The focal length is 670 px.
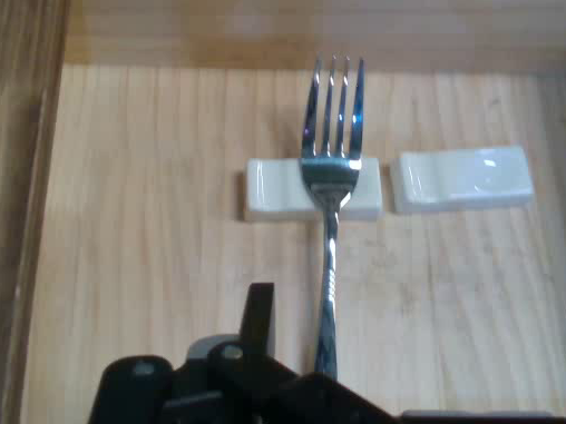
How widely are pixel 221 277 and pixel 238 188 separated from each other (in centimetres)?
5.2

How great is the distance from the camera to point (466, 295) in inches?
14.31

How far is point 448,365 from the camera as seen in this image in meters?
0.350

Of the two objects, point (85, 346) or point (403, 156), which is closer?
point (85, 346)

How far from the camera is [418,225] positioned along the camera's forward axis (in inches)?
14.80

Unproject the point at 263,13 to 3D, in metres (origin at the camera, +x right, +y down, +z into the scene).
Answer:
(-0.010, -0.107, 0.360)

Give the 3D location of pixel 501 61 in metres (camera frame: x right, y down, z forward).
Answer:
(0.133, -0.092, 0.408)

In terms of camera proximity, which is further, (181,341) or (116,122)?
(116,122)

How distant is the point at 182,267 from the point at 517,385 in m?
0.184

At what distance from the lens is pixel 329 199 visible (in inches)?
14.10

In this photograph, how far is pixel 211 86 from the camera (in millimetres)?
399

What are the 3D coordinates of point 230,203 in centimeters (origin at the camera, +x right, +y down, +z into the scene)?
(-2.9, -0.5, 37.2)

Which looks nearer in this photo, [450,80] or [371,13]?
[371,13]

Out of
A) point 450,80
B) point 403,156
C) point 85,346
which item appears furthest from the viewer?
point 450,80

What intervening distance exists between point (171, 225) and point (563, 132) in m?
0.241

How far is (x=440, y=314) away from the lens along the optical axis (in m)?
0.359

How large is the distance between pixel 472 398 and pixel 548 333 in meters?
0.056

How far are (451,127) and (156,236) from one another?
185mm

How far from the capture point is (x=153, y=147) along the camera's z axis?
0.383 m

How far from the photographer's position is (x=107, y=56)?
0.391m

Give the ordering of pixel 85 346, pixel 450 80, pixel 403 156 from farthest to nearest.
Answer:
pixel 450 80, pixel 403 156, pixel 85 346

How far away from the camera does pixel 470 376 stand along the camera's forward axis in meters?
0.349
